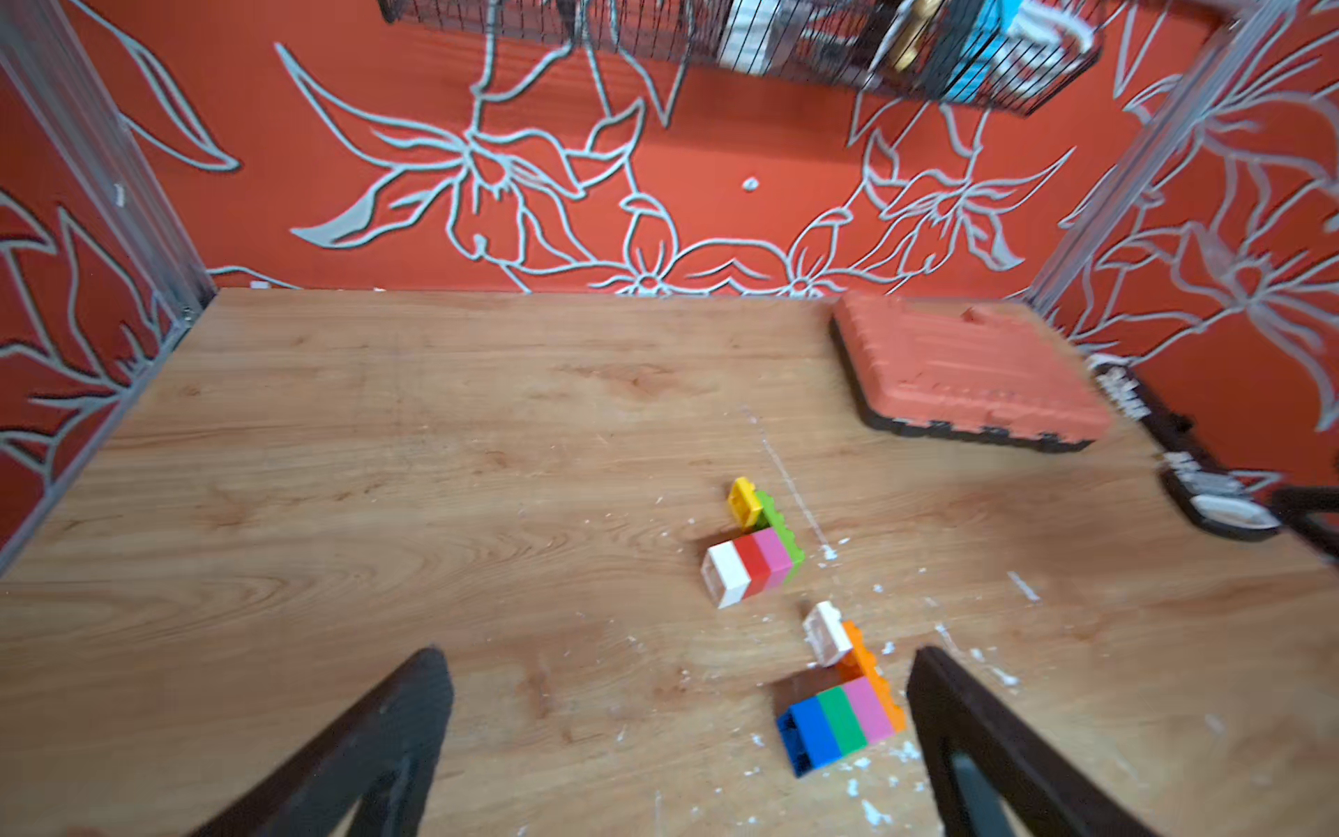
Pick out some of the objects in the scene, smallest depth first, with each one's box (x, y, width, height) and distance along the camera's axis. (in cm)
- colorful toy block: [778, 698, 66, 80], 27.6 cm
- colorful toy block: [817, 686, 51, 69], 28.3 cm
- colorful toy block: [841, 677, 54, 68], 28.6 cm
- colorful toy block: [838, 621, 69, 113], 31.2 cm
- colorful toy block: [803, 601, 49, 66], 32.4 cm
- colorful toy block: [701, 542, 50, 66], 33.5 cm
- colorful toy block: [752, 529, 42, 60], 34.5 cm
- colorful toy block: [730, 534, 41, 64], 35.1 cm
- colorful toy block: [727, 477, 35, 55], 39.3 cm
- black tool: [1087, 354, 195, 187], 48.8 cm
- red plastic tool case: [833, 294, 279, 158], 50.9 cm

